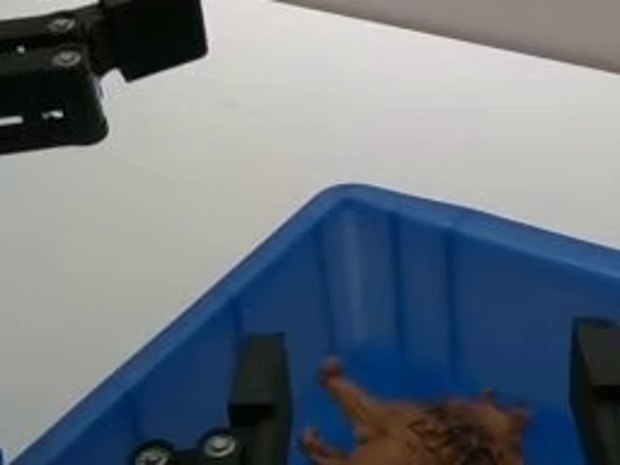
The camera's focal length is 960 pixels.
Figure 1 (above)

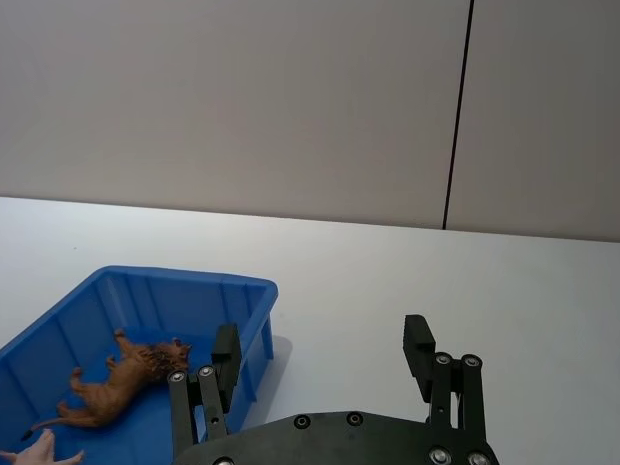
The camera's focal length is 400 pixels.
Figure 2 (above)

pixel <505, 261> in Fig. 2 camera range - 46.8 cm
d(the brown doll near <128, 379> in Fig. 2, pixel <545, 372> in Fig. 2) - 34.8 cm
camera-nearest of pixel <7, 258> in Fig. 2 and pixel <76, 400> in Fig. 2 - pixel <76, 400> in Fig. 2
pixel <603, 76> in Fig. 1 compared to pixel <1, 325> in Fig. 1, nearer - pixel <1, 325> in Fig. 1
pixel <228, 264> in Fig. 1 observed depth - 44.7 cm
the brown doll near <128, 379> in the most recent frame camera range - 31.3 cm
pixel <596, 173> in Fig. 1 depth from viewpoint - 45.8 cm
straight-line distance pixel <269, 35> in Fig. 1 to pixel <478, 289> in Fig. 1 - 33.5 cm
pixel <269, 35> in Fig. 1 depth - 61.7 cm
